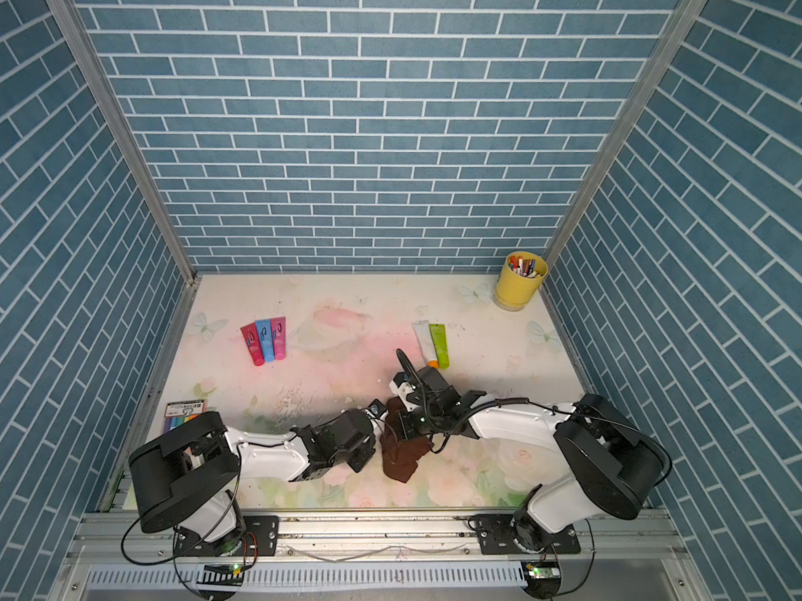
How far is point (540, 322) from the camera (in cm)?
112.4
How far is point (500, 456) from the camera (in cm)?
86.1
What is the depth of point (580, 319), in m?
1.075
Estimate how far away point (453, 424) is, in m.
0.661
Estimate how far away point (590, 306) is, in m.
1.033
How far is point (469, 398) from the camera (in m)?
0.676
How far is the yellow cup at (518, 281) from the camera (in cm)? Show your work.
Real size ≈ 11.7 cm
Edges: (498, 274), (539, 288)
Size in the image = sqrt((539 - 498)^2 + (288 - 274)^2) = 43 px
Focal length ≈ 370 px
Depth = focal length * real size / size in the image = 370 * 11.7 / 43 = 100.7 cm
